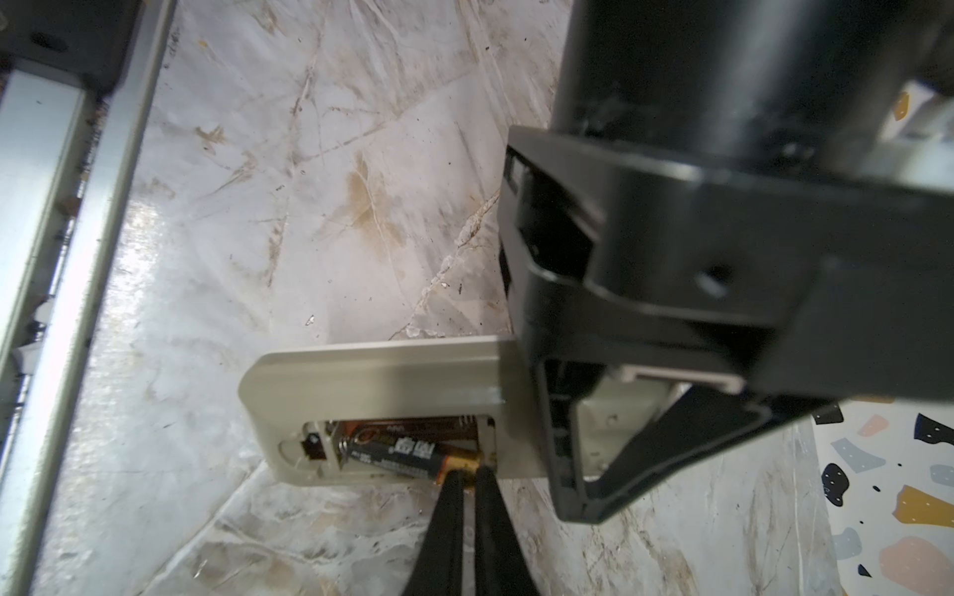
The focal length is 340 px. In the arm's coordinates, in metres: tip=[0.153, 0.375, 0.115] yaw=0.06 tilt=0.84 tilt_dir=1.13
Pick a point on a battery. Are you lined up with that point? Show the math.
Battery: pixel (419, 458)
Spot straight below the gripper: (377, 437)
Gap right in the picture ≈ -0.011 m, ignoring height (the point only appears right of the landing spot because of the viewpoint)
Gap up in the picture ≈ 0.006 m, ignoring height (the point only appears below the landing spot because of the viewpoint)
Picture right, in the arm's axes = (cos(yaw), sin(yaw)) = (cos(0.06), sin(0.06)) = (0.998, 0.060)
Picture up, in the arm's axes = (-sin(yaw), cos(yaw)) = (-0.060, 0.998)
Move = gap right × picture right + gap up × picture up = -0.011 × (0.998, 0.060) + 0.006 × (-0.060, 0.998) = (-0.011, 0.005) m
New position = tip + move = (0.153, 0.375) + (-0.011, 0.005) = (0.142, 0.380) m
Length of the move = √((-0.011)² + 0.005²) = 0.012 m
Lined up (within 0.02 m)? 0.012 < 0.02, so yes
